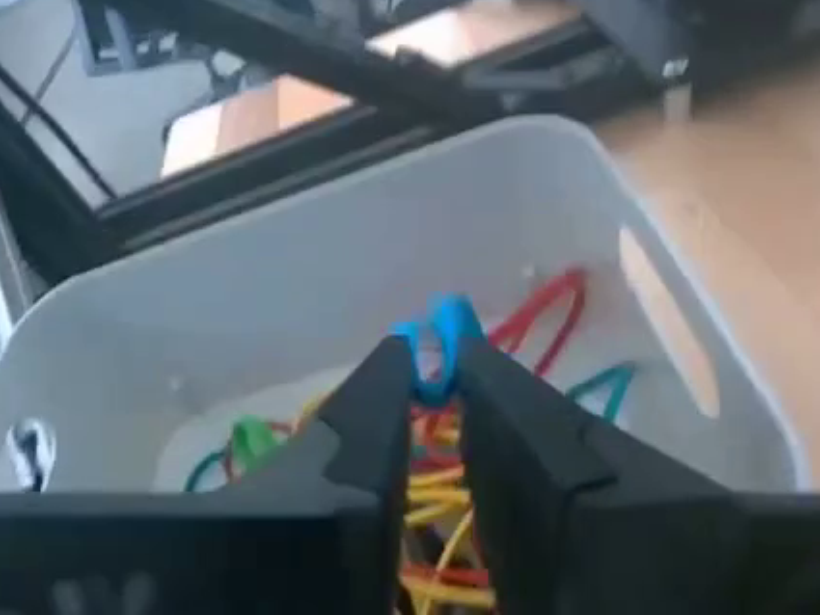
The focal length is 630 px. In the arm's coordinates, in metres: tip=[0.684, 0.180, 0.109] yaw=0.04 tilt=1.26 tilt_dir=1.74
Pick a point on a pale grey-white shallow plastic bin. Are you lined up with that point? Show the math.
Pale grey-white shallow plastic bin: at (193, 336)
Spot straight below the gripper: (555, 602)
Gap right in the image ≈ -0.104 m
Gap up in the image ≈ 0.089 m
Image right, in the arm's axes = (cos(yaw), sin(yaw)) = (cos(0.04), sin(0.04)) = (0.999, 0.040)
Image up, in the arm's axes = (-sin(yaw), cos(yaw)) = (-0.040, 0.999)
Move = gap right × image right + gap up × image up = -0.104 × (0.999, 0.040) + 0.089 × (-0.040, 0.999) = (-0.107, 0.085) m
New position = tip + move = (0.684, 0.180) + (-0.107, 0.085) = (0.577, 0.265) m
Length of the move = √((-0.107)² + 0.085²) = 0.137 m
Lined up (within 0.02 m)? 0.137 ≥ 0.02, so no
